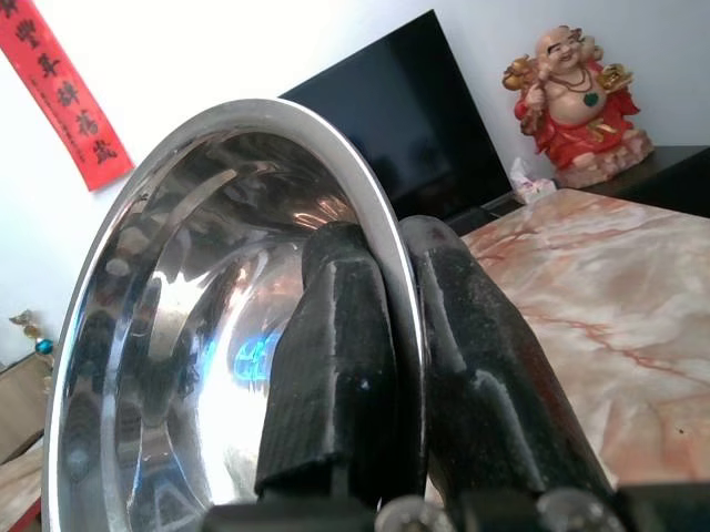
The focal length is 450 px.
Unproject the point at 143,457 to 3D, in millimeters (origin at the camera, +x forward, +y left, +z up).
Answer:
(156, 73, -69)

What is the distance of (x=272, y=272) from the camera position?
0.15 m

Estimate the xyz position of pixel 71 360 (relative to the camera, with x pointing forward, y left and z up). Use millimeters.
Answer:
(161, 101, -36)

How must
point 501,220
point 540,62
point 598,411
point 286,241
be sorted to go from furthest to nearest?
point 540,62
point 501,220
point 598,411
point 286,241

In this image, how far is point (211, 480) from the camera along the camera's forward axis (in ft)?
0.49

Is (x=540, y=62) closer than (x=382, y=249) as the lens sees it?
No

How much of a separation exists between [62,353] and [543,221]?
0.76 m

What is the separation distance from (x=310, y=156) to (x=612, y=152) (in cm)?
147.8

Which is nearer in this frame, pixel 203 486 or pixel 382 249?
pixel 382 249

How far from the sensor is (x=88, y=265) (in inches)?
6.34

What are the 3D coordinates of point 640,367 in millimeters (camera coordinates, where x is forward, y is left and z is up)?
(347, -233, -83)

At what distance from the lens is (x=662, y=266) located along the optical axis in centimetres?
45.6

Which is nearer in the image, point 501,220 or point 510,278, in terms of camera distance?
point 510,278

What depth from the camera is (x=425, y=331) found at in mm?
65

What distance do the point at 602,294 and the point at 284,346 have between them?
19.41 inches

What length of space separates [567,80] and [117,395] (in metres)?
1.49

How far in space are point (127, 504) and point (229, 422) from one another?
0.134 feet

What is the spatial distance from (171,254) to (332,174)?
3.88 inches

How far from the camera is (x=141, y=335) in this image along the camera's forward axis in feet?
0.55

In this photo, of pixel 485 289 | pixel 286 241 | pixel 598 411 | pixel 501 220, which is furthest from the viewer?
pixel 501 220

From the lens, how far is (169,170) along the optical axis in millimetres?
141

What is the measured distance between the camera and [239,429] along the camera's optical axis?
0.15 m

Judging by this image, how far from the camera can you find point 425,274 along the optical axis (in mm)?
69
